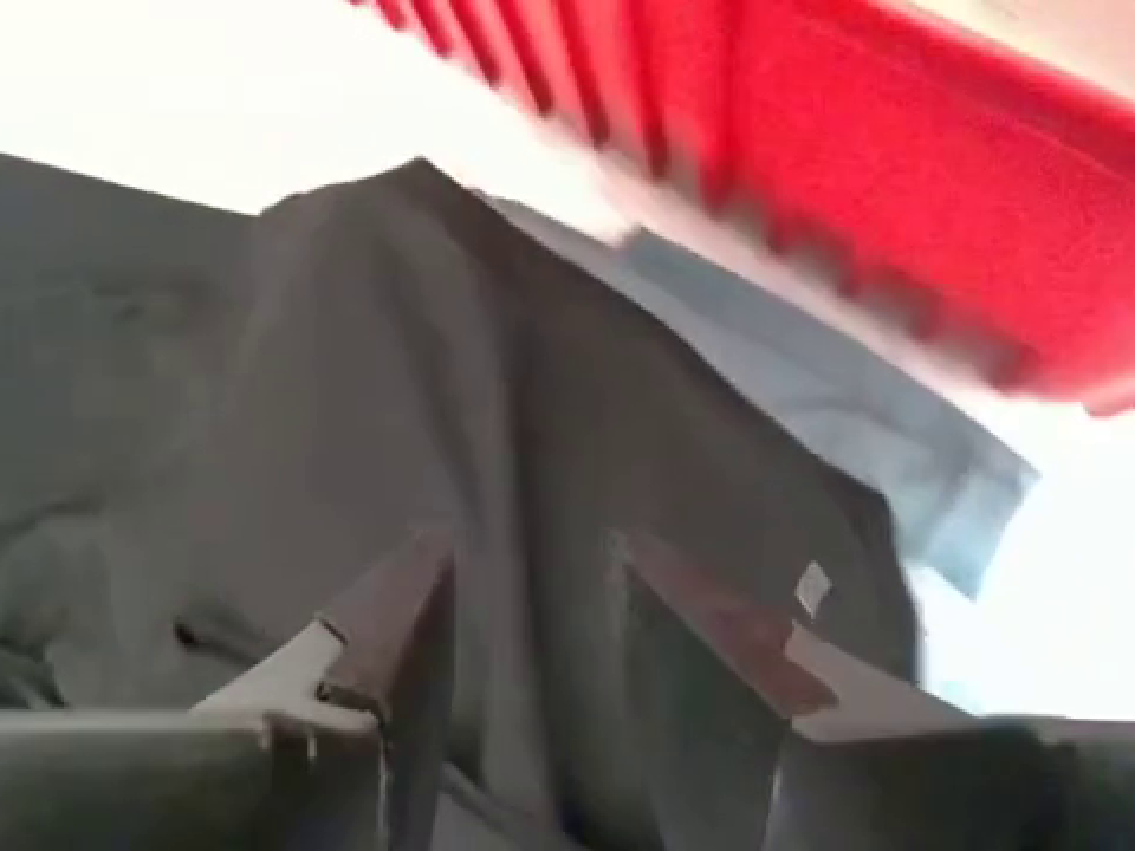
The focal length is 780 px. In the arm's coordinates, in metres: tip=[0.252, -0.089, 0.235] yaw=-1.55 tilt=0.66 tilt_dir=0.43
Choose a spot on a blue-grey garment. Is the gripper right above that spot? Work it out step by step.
Blue-grey garment: pixel (864, 414)
Going straight down, the gripper lands at: (648, 598)
Gap right in the image ≈ 0.087 m
Gap up in the image ≈ 0.070 m
Image right, in the arm's axes = (cos(yaw), sin(yaw)) = (cos(-1.55), sin(-1.55)) = (0.021, -1.000)
Image up, in the arm's axes = (-sin(yaw), cos(yaw)) = (1.000, 0.021)
Move = gap right × image right + gap up × image up = 0.087 × (0.021, -1.000) + 0.070 × (1.000, 0.021) = (0.072, -0.086) m
Target = tip + move = (0.252, -0.089) + (0.072, -0.086) = (0.324, -0.175) m
Length of the move = √(0.072² + (-0.086)²) = 0.112 m
Lined up (within 0.02 m)? 0.112 ≥ 0.02, so no
